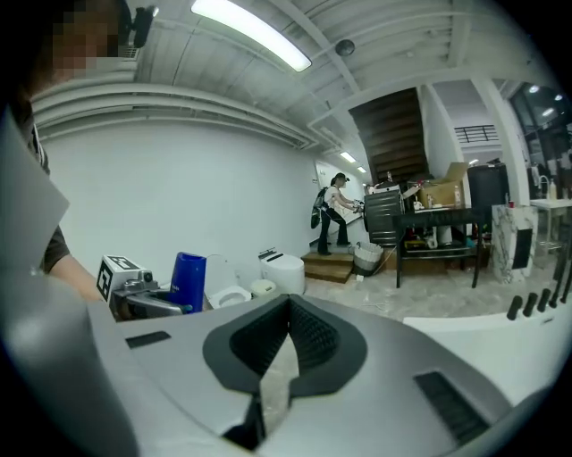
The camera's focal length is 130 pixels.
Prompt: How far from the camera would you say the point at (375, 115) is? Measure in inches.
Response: Approx. 68.2 in.

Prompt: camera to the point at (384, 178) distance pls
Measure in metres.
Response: Approx. 2.946 m.

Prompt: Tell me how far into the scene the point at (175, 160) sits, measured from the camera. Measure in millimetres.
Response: Approx. 1147 mm.

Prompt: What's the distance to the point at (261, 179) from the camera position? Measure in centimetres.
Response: Approx. 202.2 cm.

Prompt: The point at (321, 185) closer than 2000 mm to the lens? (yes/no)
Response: No.

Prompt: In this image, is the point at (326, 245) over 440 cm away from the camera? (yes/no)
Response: No.

